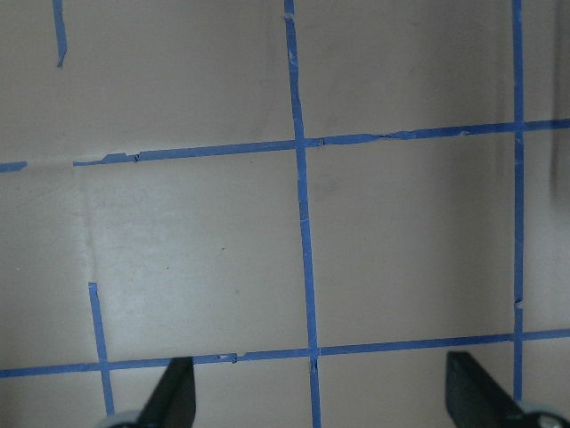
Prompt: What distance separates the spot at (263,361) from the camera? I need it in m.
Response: About 0.484 metres.

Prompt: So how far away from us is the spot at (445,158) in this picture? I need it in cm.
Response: It's 45.2 centimetres away.

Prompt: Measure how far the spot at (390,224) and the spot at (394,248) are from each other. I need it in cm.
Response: Approximately 2.8 centimetres.

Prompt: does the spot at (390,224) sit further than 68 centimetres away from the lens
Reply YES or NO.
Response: NO.

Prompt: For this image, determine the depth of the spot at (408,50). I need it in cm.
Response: The spot at (408,50) sits about 43.6 centimetres away.

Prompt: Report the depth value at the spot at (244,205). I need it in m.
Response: It's about 0.459 metres away.

